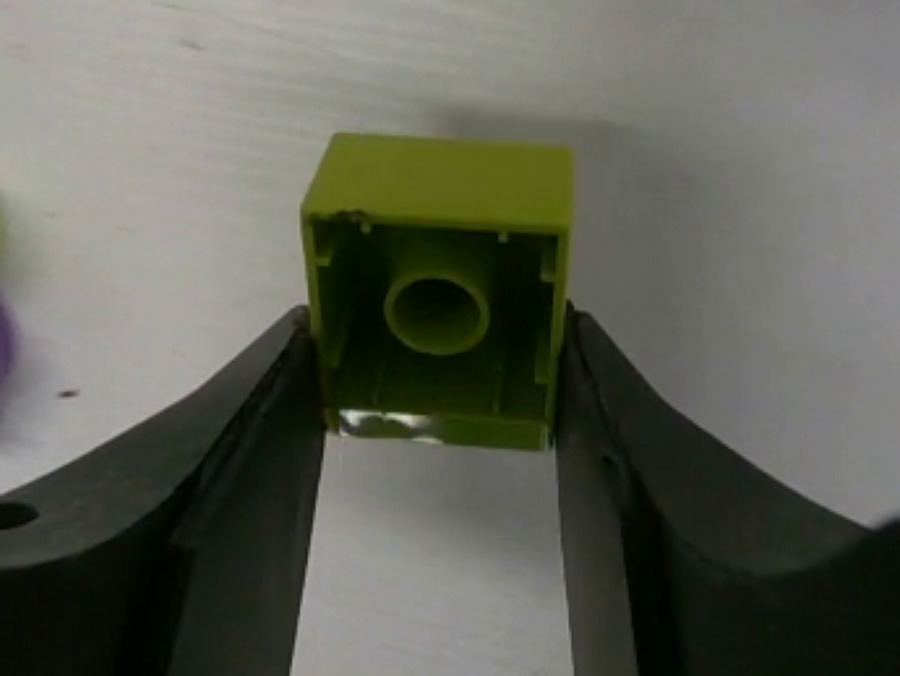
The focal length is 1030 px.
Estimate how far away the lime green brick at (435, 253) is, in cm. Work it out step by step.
True size ≈ 4.2 cm
Edge pixels: (424, 437), (442, 140)
Size in pixels = sqrt((442 - 424)^2 + (437 - 140)^2) = 298 px
Depth = focal length * true size / size in pixels = 1030 * 4.2 / 298 = 14.5 cm
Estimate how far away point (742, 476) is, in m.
0.09
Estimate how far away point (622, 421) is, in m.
0.10
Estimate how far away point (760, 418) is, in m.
0.18
